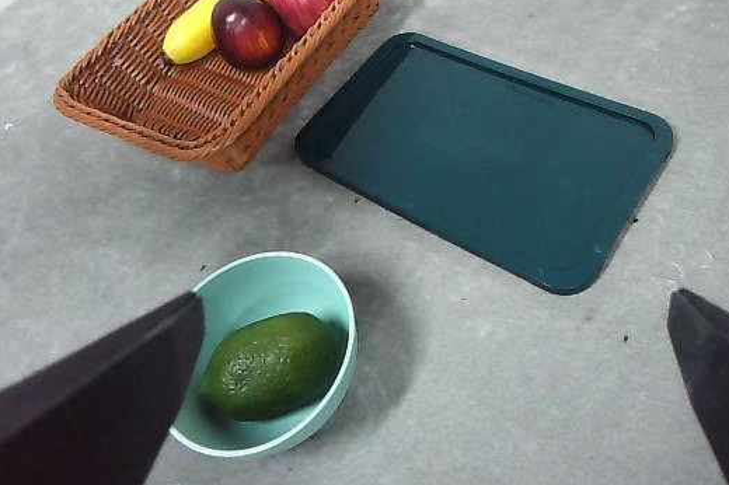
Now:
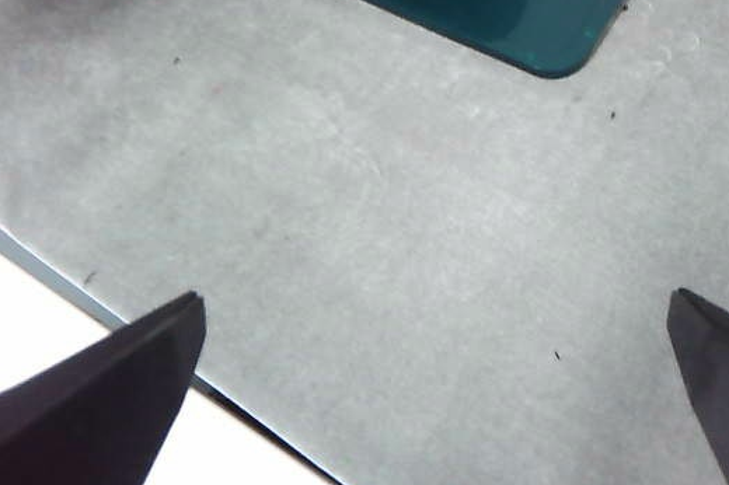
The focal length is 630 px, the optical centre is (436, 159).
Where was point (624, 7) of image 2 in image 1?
[634, 220]
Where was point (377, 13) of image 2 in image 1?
[394, 220]
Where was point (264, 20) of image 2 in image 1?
[287, 226]
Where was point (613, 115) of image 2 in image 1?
[625, 338]
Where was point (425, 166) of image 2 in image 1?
[433, 390]
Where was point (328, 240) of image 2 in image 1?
[331, 474]
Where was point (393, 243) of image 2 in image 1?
[396, 480]
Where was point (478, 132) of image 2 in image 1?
[488, 353]
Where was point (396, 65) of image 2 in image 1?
[409, 276]
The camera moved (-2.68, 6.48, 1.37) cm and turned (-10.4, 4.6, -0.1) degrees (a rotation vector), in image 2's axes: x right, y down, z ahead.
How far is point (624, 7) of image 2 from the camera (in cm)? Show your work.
Match in image 1: (634, 220)
Lens distortion: small
Corrected for the turn = (634, 220) rotated by (10.4, -4.6, 0.1) degrees = (579, 105)
Shift in y = 105 − 7 = 98 px
Pixels from centre = 105 − 159 = -54 px
Depth = (focal length × move down − pixels from centre × move ahead) / shift = (630 × 6.48 − (-54) × 1.37) / 98 = (4082.4 − (-73.98)) / 98 = 4156.38 / 98 = 42.4 cm
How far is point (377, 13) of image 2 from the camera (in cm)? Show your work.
Match in image 1: (394, 220)
Lens distortion: small
Corrected for the turn = (394, 220) rotated by (10.4, -4.6, 0.1) degrees = (343, 105)
Shift in y = 105 − 13 = 92 px
Pixels from centre = 105 − 159 = -54 px
Depth = (focal length × move down − pixels from centre × move ahead) / shift = (630 × 6.48 − (-54) × 1.37) / 92 = (4082.4 − (-73.98)) / 92 = 4156.38 / 92 = 45.2 cm
